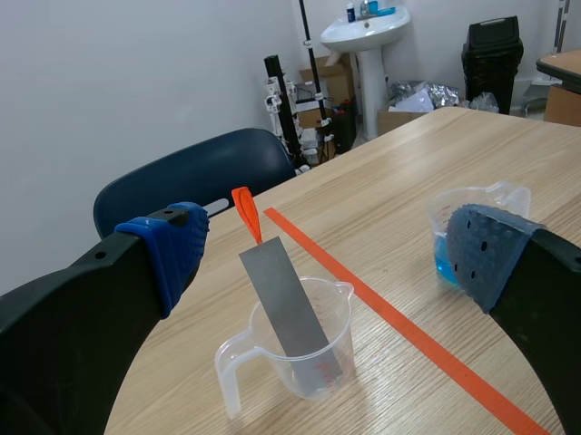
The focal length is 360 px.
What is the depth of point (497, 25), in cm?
204.5
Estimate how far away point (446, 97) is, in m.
2.174
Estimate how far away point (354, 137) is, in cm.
259.3
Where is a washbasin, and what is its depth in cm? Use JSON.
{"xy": [343, 36], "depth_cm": 216.2}
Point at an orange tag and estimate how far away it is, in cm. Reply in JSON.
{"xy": [245, 204], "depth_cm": 34.9}
